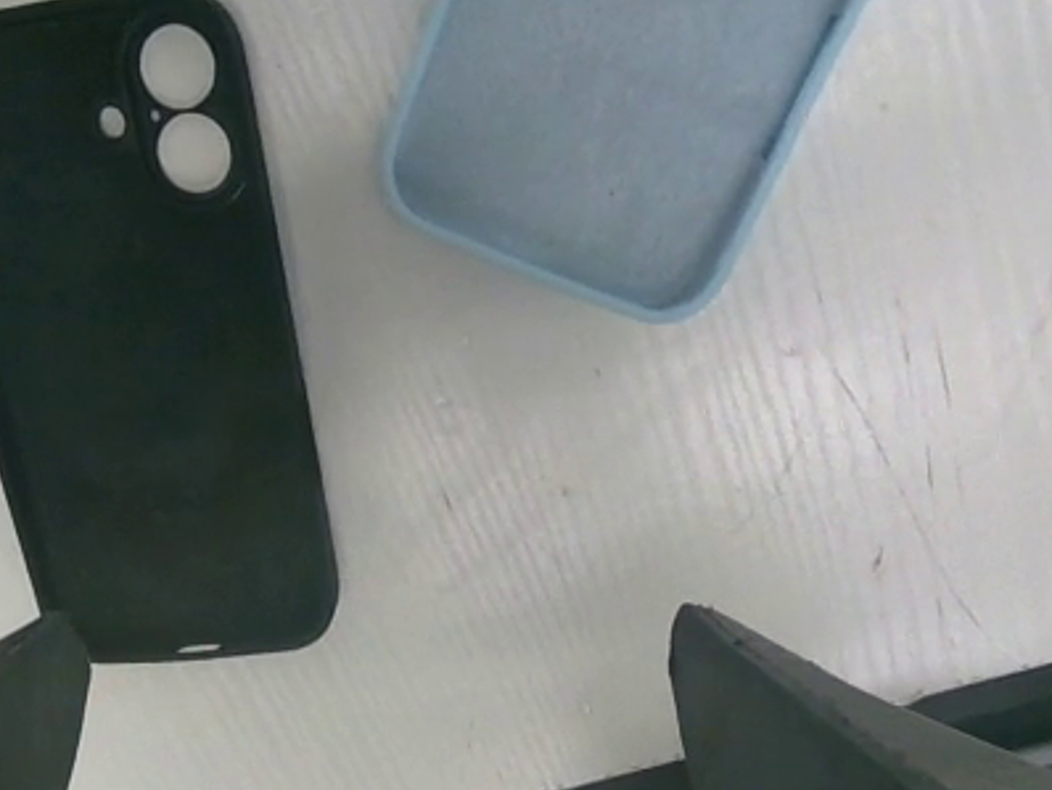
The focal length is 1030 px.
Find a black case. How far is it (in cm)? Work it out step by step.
Position in the image: (114, 297)
Endpoints: (54, 4), (182, 657)
Apparent span = √((182 − 54)² + (657 − 4)²) = 665 px
Actual span ≈ 15.2 cm
Depth = focal length × actual span / apparent span = 1030 × 15.2 / 665 = 23.5 cm
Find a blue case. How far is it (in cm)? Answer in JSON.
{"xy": [643, 17], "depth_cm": 19.8}
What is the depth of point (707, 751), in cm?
13.2
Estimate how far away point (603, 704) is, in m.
0.262
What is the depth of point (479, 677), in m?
0.262
